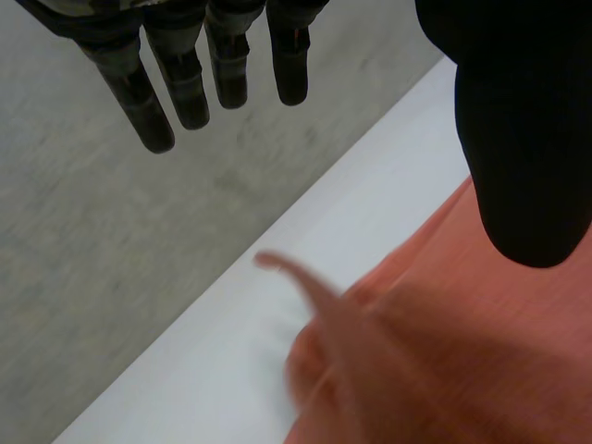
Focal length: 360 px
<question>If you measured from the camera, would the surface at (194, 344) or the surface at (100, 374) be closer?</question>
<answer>the surface at (194, 344)</answer>
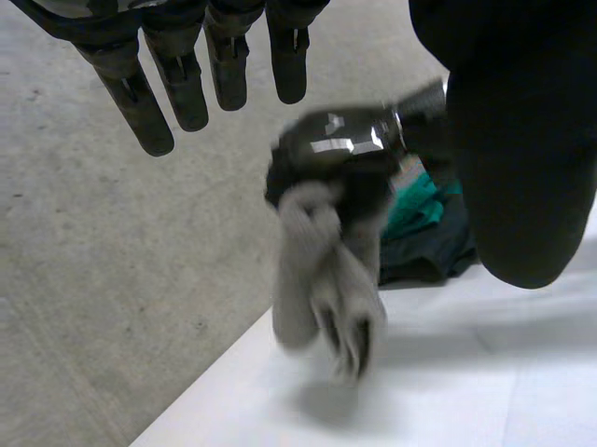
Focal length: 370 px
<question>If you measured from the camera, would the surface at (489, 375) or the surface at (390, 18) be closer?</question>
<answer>the surface at (489, 375)</answer>
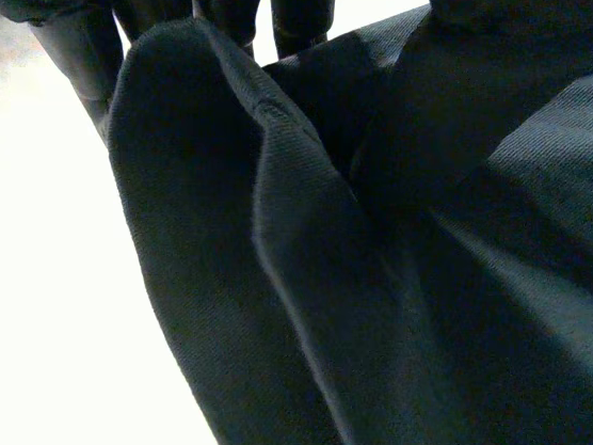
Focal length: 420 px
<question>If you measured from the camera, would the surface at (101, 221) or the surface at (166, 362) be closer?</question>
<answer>the surface at (166, 362)</answer>
